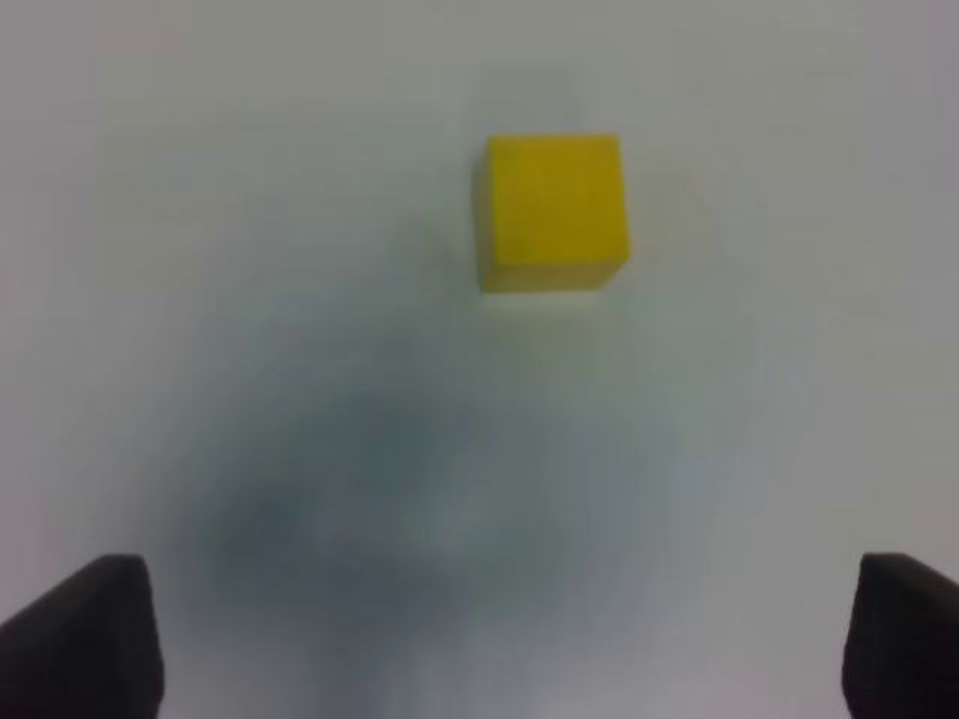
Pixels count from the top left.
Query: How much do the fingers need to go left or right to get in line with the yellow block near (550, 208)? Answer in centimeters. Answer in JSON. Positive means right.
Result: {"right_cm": 1.5}
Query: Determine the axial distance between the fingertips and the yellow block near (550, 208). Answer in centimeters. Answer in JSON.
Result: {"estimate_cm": 14.4}
